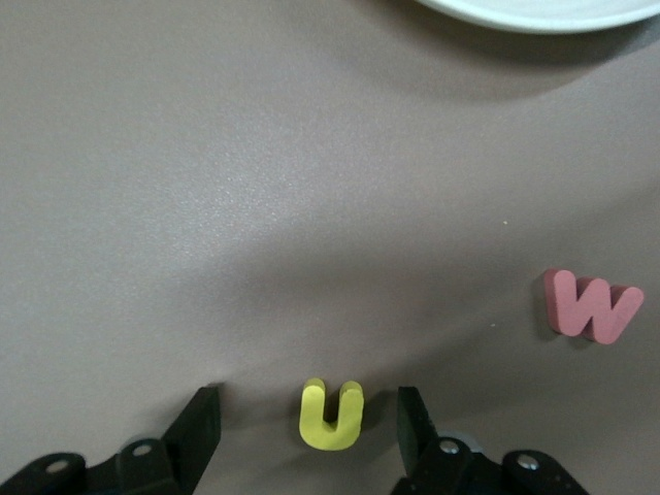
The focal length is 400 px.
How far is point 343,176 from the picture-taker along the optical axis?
0.498 feet

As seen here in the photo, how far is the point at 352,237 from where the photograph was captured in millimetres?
153

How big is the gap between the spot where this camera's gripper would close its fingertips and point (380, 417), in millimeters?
30

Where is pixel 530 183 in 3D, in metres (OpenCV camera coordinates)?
(0.077, -0.027, 0.154)

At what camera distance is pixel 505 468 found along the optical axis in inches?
3.98

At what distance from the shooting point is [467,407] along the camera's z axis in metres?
0.16

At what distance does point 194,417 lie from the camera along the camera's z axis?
13.1 cm

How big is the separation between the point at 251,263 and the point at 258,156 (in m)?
0.04

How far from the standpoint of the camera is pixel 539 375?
0.514 ft

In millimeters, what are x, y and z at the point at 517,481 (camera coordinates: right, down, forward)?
(45, 56, 96)

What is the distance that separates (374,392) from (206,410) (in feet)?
0.20

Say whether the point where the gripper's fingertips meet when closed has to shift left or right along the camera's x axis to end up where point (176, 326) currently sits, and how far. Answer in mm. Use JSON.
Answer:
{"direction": "left", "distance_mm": 49}

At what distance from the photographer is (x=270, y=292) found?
0.15 meters

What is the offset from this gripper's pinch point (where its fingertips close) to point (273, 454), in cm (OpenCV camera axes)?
(-1.3, 1.7, -1.0)

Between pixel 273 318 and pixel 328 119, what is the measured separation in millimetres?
78

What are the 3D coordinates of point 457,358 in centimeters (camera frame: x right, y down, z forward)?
(4.8, 4.2, 15.6)

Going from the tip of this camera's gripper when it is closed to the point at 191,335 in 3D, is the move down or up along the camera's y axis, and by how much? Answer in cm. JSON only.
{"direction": "up", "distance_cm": 3.0}

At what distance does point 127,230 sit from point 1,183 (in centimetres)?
4.9

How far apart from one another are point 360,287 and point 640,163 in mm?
120

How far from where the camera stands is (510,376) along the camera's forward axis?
0.16 m

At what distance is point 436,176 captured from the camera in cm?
15.3

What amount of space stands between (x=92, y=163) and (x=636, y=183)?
8.25 inches
